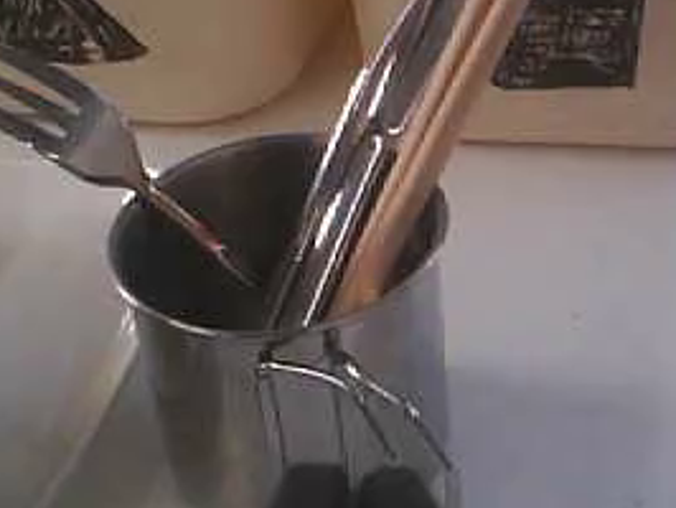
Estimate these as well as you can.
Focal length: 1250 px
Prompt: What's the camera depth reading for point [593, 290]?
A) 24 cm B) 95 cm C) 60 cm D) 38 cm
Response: D

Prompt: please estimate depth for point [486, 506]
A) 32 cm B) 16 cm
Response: A

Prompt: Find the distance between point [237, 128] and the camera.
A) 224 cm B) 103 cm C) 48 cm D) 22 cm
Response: C

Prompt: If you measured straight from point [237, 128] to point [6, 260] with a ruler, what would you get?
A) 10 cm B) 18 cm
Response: A

